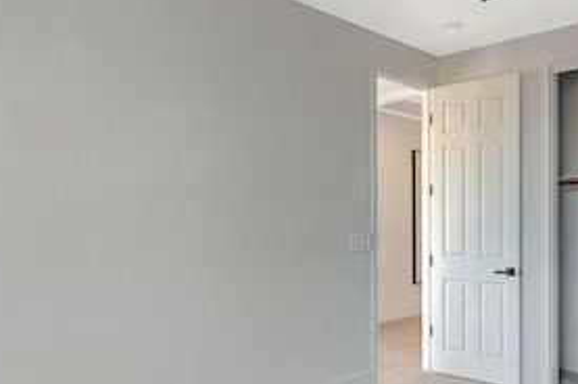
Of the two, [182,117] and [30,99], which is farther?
[182,117]

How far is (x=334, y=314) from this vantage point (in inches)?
150

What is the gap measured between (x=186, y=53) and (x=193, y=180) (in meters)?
0.67

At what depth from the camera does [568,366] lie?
175 inches

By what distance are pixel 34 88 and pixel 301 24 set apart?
173cm

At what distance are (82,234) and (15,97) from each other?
25.5 inches

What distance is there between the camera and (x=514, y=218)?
4100 millimetres

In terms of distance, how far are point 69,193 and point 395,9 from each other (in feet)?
7.62

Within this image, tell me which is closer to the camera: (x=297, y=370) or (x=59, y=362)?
(x=59, y=362)

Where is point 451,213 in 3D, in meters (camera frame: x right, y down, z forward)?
(1.33, 0.18, 4.50)

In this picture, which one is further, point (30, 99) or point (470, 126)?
point (470, 126)

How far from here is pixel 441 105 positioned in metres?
4.62

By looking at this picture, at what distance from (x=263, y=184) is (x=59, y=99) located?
1.22 metres

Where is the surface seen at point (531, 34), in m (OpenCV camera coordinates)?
(1.80, -1.15, 4.15)

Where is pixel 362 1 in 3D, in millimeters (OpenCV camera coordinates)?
(476, -1185, 3638)

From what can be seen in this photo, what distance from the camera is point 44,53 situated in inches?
104

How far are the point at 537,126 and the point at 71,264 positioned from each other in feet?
10.6

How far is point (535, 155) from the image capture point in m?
4.06

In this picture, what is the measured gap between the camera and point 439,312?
4.53 m

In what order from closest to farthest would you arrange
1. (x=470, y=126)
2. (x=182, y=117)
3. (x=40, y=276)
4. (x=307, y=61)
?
(x=40, y=276) → (x=182, y=117) → (x=307, y=61) → (x=470, y=126)

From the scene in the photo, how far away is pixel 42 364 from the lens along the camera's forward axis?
2552 millimetres

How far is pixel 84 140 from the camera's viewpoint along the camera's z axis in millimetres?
2737

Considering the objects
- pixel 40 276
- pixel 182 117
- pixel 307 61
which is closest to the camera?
pixel 40 276
